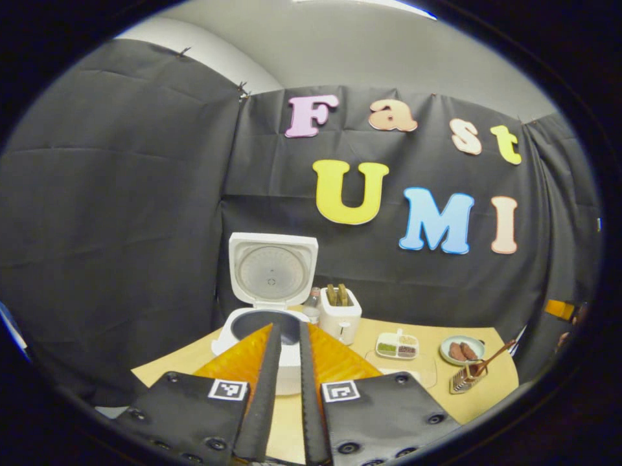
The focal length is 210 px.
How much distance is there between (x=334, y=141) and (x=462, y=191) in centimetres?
70.5

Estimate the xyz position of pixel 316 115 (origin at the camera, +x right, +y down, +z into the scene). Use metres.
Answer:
(0.047, -0.755, 0.996)

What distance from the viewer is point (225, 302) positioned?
45.54 inches

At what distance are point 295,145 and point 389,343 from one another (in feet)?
3.75

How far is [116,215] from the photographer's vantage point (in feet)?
1.72

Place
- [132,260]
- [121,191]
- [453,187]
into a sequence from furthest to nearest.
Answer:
[453,187] → [132,260] → [121,191]

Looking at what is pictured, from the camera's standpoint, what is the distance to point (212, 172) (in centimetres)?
101.8

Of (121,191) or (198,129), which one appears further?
(198,129)

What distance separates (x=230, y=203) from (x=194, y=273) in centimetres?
49.3

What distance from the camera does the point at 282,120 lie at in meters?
1.05

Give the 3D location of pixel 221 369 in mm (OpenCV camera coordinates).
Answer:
(-42, 78, 74)

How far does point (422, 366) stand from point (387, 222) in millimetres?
700

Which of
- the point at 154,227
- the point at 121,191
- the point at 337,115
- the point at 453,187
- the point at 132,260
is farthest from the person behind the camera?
the point at 337,115

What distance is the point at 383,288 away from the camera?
93.1 cm

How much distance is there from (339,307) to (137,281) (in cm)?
83.9

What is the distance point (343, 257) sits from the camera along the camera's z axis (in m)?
0.97

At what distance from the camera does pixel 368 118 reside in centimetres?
90.0

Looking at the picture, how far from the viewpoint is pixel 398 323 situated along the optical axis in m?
0.80

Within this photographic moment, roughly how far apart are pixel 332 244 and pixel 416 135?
761 millimetres

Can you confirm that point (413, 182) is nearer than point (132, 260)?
No

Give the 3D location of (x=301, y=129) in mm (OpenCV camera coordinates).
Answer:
(-40, -663, 1026)

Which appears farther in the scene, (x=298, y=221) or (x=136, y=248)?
(x=298, y=221)

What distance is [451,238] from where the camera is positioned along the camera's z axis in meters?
0.81
